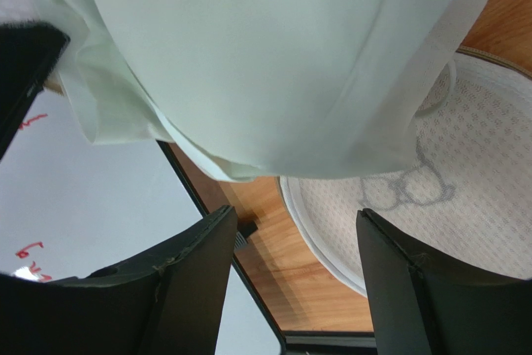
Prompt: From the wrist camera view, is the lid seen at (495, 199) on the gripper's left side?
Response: No

